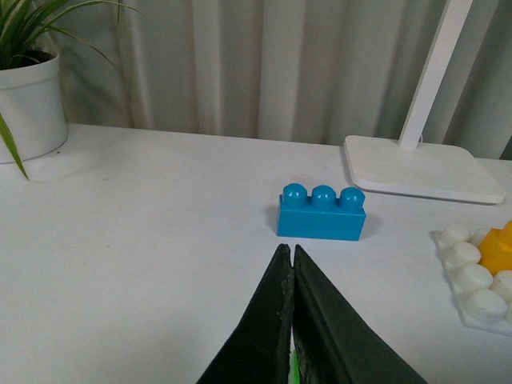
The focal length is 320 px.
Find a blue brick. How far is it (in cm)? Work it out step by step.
Location: (322, 214)
Edges: (278, 209), (365, 214)
Size in pixels = √((365 - 278)² + (214 - 209)²) = 87 px
Actual size ≈ 9.6 cm
Depth = focal length · actual size / size in pixels = 320 · 9.6 / 87 = 35.3 cm
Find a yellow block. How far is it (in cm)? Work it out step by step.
Location: (501, 246)
Edges: (494, 228), (494, 275)
Size in pixels = 275 - 228 = 47 px
Actual size ≈ 4.7 cm
Depth = focal length · actual size / size in pixels = 320 · 4.7 / 47 = 32.0 cm
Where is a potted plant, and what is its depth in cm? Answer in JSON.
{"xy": [30, 89], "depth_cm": 44.2}
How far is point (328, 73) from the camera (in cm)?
60.1
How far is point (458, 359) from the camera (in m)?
0.258
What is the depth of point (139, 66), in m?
0.585
